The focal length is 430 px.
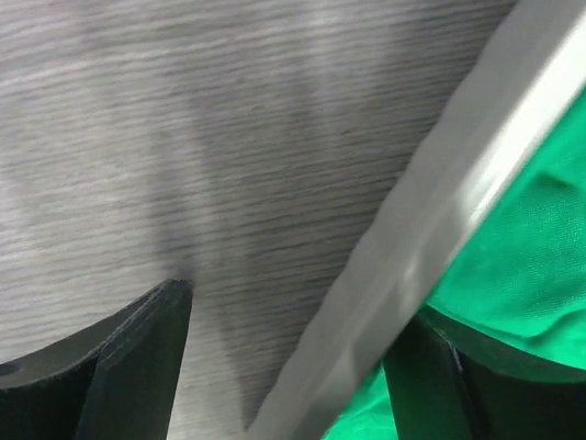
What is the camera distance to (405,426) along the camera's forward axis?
11.0cm

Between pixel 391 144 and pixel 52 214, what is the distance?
110mm

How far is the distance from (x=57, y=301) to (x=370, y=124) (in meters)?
0.12

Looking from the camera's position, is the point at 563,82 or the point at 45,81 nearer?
the point at 563,82

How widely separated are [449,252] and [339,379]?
38 millimetres

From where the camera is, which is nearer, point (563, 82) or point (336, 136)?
point (563, 82)

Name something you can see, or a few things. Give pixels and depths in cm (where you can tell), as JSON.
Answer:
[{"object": "basket", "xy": [432, 224]}, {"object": "green tee", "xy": [553, 246], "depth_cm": 13.6}, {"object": "table", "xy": [103, 103], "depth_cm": 12.5}]

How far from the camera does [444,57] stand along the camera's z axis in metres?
0.13

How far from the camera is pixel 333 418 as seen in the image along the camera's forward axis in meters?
0.10

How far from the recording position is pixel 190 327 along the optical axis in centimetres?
15.8

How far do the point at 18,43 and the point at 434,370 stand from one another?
0.436 ft

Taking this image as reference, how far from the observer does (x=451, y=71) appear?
0.439 ft

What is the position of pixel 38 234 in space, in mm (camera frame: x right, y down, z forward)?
(-82, 5, 137)

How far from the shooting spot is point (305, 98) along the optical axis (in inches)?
5.17

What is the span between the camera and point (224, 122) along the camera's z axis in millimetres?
131

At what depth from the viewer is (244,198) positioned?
141 millimetres

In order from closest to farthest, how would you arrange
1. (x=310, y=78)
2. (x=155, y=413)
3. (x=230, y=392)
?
(x=155, y=413)
(x=310, y=78)
(x=230, y=392)

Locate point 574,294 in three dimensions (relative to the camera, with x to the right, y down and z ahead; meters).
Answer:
(0.092, 0.024, 0.139)
